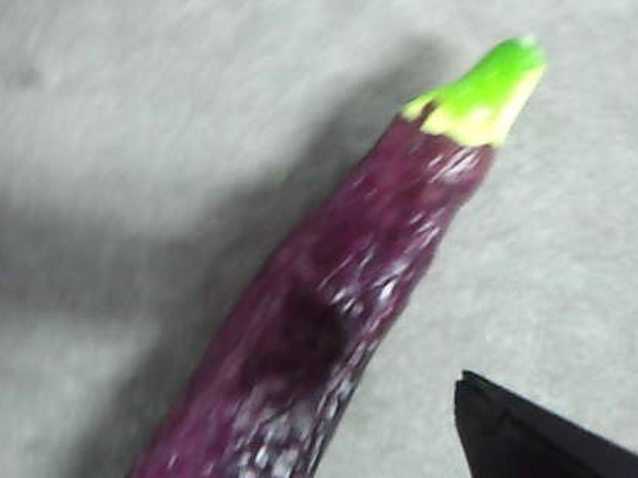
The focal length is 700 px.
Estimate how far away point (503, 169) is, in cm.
19.2
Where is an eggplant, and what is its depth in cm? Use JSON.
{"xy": [295, 381], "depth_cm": 16.1}
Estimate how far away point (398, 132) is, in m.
0.166
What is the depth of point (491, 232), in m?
0.193
